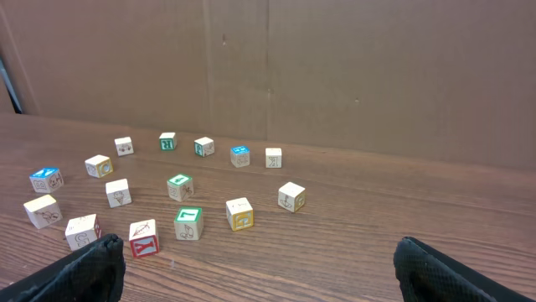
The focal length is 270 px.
Toward the red-edged block near (144,247), the pale cube near (118,192) must move in the image in this vertical direction: down.
To reach the white cube near (42,208), the red-edged block near (144,247) would have to move horizontally in the image, toward the left.
The gripper is, relative to the pale cube near (118,192) in this image, on the right.
